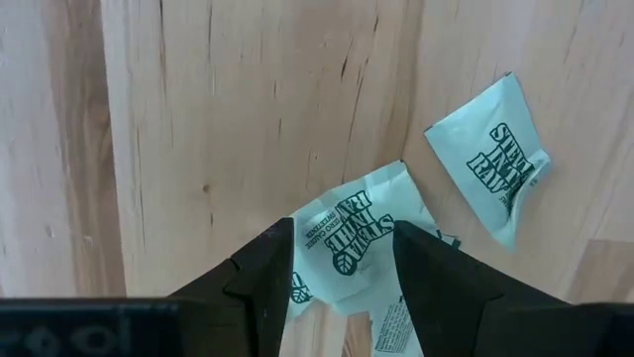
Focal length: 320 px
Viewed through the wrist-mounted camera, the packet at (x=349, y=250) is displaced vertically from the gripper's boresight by 1.1 centimeters down.
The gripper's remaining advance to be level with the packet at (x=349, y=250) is 0.9 centimeters.
